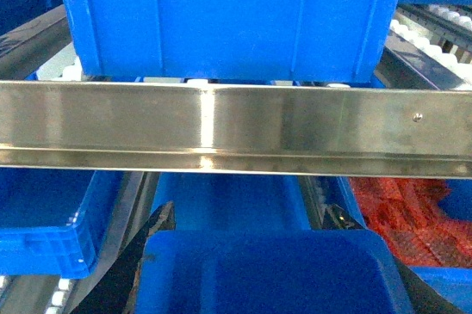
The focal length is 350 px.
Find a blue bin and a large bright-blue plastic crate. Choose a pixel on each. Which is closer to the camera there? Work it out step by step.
Blue bin: at (309, 285), depth ≈ 6.2 cm
Large bright-blue plastic crate: at (206, 3), depth ≈ 32.1 cm
Compare the depths: 6.2 < 32.1
Closer: blue bin
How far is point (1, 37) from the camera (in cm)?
44.0
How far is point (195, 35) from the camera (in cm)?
33.9
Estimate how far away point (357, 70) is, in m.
0.355
